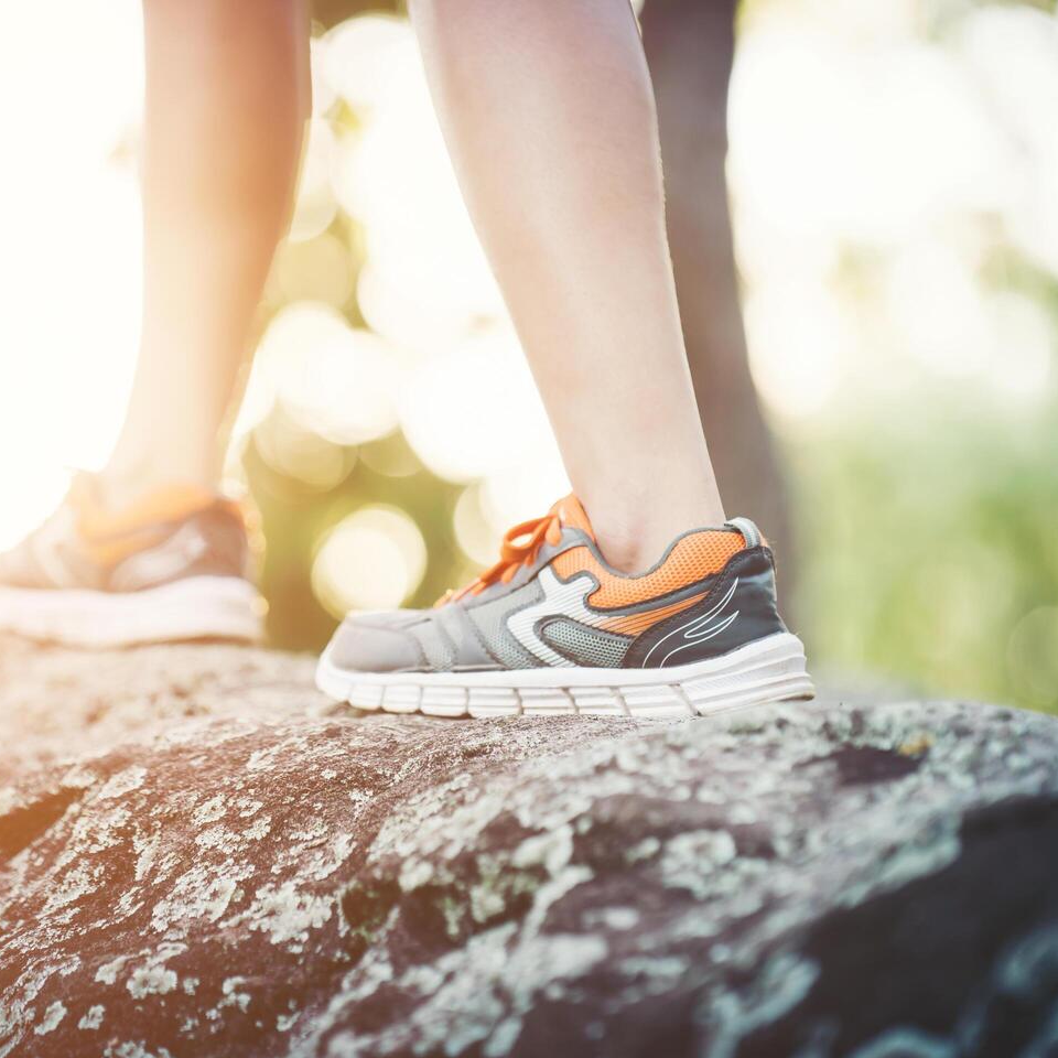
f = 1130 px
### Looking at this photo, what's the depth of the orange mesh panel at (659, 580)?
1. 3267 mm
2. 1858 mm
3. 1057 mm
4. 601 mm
4

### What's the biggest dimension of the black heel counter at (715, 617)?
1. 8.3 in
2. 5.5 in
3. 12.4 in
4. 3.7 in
4

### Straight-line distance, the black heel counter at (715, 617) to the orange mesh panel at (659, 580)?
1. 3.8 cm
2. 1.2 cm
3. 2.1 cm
1

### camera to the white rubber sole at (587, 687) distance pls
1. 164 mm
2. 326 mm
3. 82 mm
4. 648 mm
4

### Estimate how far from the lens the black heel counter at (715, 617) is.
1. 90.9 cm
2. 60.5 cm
2

